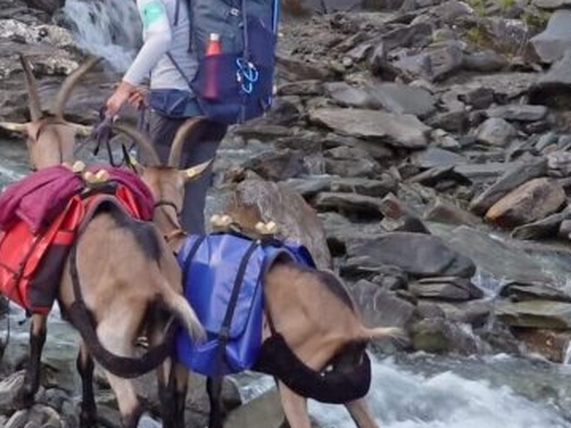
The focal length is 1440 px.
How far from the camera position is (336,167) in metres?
14.0

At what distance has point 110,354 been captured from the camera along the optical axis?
630 centimetres

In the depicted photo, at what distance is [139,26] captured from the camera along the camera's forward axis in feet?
60.3

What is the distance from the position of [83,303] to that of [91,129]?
5.48 feet

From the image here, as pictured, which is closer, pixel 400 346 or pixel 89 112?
pixel 400 346

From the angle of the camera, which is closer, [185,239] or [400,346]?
[185,239]

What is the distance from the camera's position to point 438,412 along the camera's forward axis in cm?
903

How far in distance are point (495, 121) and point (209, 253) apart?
945 centimetres

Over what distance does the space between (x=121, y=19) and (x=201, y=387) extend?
35.8ft

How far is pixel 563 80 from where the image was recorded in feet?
52.8

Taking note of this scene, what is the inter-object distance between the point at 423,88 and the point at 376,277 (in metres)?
6.00

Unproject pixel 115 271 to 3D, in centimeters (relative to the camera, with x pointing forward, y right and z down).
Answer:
(640, -76, 26)

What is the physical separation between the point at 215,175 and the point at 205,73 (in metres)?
6.12

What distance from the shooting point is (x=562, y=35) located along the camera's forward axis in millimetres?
17547

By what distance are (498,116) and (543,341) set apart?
572 centimetres

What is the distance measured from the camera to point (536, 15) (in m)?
18.6

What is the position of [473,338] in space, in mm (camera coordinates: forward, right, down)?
(10315, 1336, 884)

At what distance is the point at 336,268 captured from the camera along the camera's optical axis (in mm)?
11151

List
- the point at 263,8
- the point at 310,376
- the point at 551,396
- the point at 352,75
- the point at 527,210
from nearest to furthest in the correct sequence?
1. the point at 310,376
2. the point at 263,8
3. the point at 551,396
4. the point at 527,210
5. the point at 352,75

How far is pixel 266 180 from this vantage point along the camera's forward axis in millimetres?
12315

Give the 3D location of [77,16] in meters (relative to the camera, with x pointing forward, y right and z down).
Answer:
(17.41, -2.54, -2.41)

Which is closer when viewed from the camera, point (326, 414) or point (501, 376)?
point (326, 414)

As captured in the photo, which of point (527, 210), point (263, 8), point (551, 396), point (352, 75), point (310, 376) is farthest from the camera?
point (352, 75)
